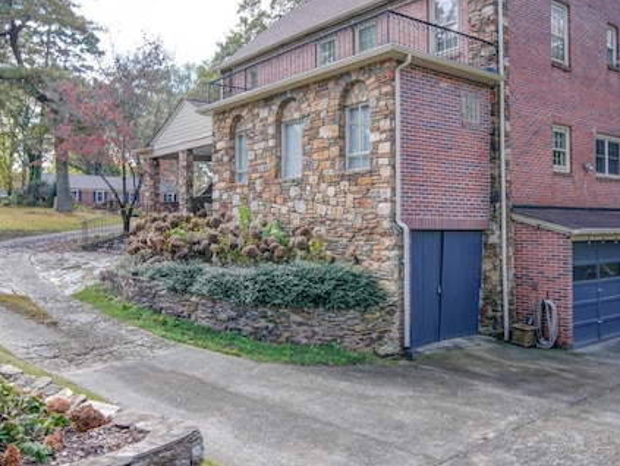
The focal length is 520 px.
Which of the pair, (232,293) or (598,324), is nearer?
(232,293)

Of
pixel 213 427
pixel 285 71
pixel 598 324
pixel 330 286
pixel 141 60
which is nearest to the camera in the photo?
pixel 213 427

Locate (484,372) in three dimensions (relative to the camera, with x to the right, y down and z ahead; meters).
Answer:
(2.61, 2.11, 8.33)

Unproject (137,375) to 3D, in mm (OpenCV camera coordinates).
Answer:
(-2388, 1964, 7061)

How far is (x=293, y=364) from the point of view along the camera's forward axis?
8.19 metres

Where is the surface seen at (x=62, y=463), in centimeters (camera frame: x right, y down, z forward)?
(-158, 147, 324)

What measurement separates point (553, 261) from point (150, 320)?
25.3ft

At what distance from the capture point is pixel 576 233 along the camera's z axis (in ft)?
33.0

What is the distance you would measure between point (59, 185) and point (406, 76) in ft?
88.9

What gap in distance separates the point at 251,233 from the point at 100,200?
153 feet

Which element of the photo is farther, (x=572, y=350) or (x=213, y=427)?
(x=572, y=350)

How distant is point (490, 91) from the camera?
35.2 ft

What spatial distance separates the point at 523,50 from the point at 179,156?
10.7m

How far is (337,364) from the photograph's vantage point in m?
8.35

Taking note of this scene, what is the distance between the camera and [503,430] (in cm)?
607

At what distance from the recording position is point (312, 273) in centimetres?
897

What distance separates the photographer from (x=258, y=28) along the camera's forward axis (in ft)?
91.4

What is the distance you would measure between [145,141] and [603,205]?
1710 centimetres

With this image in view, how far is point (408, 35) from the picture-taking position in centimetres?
1176

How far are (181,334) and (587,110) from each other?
1059cm

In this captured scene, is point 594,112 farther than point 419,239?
Yes

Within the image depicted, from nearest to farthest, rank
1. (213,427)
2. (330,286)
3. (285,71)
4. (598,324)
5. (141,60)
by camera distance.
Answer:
(213,427)
(330,286)
(598,324)
(285,71)
(141,60)

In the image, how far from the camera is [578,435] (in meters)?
6.04
